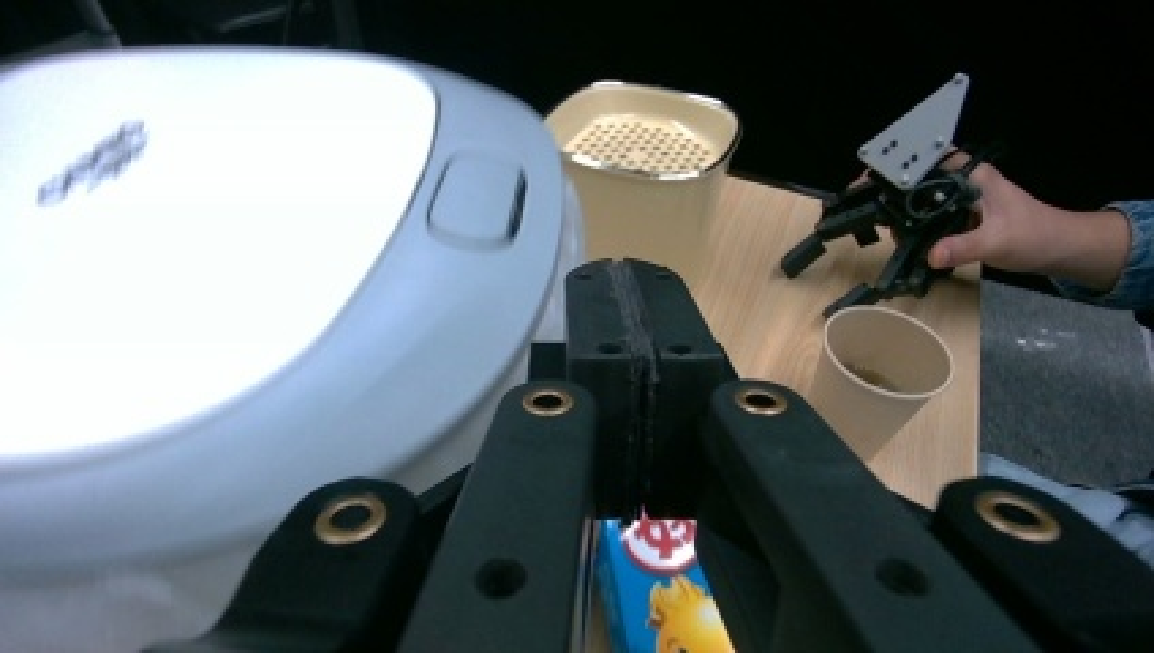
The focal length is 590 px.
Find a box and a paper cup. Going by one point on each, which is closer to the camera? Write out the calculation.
Box: at (662, 618), depth ≈ 26.9 cm
Paper cup: at (883, 371), depth ≈ 38.5 cm
Depths: 26.9 < 38.5
Answer: box
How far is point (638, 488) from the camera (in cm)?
9.0
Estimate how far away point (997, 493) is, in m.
0.061
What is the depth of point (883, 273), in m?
0.447
